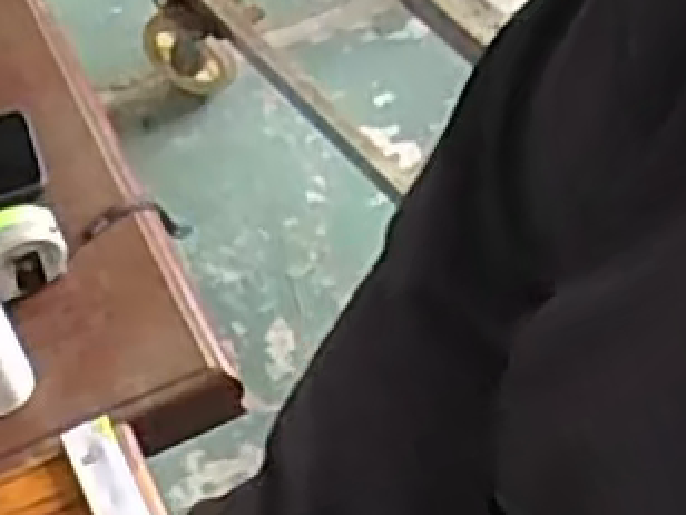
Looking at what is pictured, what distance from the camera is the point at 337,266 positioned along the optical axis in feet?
5.971

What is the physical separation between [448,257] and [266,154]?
1431 millimetres

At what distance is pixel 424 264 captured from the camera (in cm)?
49.0

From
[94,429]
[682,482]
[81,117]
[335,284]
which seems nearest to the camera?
[682,482]

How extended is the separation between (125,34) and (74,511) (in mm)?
1363

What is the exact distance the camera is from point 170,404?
830 mm

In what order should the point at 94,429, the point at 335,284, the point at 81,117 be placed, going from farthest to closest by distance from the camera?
the point at 335,284 → the point at 81,117 → the point at 94,429

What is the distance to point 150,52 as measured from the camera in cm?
191.7

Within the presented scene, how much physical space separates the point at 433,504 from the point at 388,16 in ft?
5.232

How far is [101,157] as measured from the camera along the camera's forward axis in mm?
922

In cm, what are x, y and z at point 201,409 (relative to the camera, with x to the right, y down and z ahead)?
(-8.8, 9.4, 85.2)

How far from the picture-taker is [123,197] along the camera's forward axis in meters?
0.908

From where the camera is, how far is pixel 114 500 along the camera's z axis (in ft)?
2.561

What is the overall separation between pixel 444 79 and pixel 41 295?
1226mm

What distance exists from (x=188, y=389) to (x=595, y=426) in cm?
52.9

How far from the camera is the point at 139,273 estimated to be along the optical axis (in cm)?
88.5

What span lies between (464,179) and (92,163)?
495mm

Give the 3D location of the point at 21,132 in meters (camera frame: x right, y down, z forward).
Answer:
(-0.220, -0.085, 0.948)

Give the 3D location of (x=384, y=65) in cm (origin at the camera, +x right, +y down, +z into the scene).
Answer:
(6.0, -27.8, 199.1)

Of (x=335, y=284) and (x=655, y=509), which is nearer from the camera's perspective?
(x=655, y=509)

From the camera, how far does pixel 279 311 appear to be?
177.2 centimetres

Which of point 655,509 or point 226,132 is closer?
point 655,509
